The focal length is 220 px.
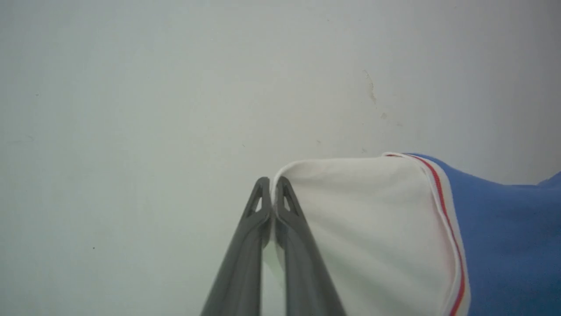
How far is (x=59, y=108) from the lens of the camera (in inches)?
21.97

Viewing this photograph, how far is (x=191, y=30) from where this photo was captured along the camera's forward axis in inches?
22.02

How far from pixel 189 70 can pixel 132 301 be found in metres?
0.652

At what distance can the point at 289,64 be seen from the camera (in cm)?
56.4

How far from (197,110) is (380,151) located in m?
0.489

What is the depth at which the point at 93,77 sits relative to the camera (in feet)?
1.828

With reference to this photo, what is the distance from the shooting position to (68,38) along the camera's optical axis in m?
0.554

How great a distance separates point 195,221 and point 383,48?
0.673 metres

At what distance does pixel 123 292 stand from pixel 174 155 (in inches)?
16.35

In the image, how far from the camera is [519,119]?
56.1 cm

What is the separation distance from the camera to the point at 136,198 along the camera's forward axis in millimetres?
570

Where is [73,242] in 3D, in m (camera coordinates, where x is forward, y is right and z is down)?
(0.575, -0.563, 0.246)

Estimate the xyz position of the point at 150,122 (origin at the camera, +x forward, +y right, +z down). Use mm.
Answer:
(564, -333, -79)

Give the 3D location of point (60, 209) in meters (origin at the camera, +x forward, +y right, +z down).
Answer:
(0.570, -0.593, 0.156)

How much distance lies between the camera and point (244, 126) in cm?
56.7

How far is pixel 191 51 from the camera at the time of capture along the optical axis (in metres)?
0.560

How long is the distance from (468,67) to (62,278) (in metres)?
1.264

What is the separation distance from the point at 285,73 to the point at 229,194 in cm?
34.6
